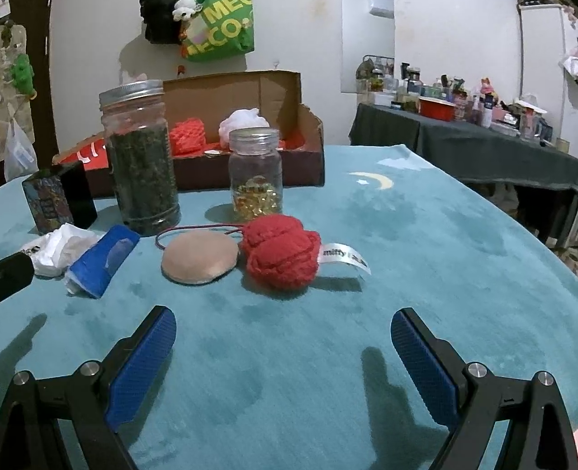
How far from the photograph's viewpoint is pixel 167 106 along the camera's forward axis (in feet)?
1.53

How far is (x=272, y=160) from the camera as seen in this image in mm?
208

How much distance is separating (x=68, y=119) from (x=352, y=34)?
1692mm

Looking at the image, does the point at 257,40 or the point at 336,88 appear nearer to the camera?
the point at 257,40

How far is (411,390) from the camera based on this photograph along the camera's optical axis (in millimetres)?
100

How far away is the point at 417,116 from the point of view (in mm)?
897

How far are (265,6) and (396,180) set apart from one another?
1.27m

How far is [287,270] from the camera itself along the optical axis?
0.486 ft

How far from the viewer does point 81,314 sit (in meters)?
0.13

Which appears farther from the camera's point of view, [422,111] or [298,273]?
[422,111]

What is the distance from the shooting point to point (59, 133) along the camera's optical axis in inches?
48.10

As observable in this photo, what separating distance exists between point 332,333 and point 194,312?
0.07 meters

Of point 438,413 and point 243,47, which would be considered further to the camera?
point 243,47

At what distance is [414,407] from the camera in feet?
0.30

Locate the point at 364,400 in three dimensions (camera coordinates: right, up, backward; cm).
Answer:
(3.2, -6.9, -9.9)

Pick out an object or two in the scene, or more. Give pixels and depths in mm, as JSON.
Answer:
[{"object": "cluttered dark table", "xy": [465, 142], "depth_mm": 749}, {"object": "red ball", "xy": [280, 255], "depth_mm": 150}, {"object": "blue roll", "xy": [103, 260], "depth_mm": 160}]

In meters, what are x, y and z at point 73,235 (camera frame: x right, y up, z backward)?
(-0.180, -0.001, -0.183)

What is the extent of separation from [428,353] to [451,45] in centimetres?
176.0
